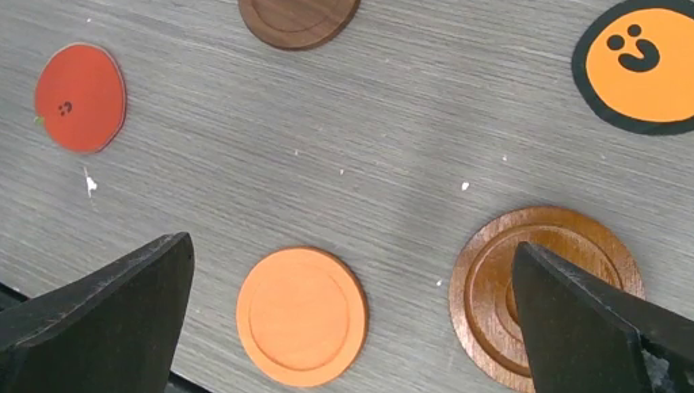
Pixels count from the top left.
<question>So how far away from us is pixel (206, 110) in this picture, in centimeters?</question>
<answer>That's 41.9cm.</answer>
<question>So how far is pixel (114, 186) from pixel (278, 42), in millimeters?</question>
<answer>About 164mm.</answer>
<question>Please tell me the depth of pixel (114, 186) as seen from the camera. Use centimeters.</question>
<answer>It's 43.7cm away.</answer>
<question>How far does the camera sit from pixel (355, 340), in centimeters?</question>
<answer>Roughly 37.0cm.</answer>
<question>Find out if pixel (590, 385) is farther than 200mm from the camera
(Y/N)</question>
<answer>N</answer>
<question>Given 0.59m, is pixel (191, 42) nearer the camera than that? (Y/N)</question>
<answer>Y</answer>
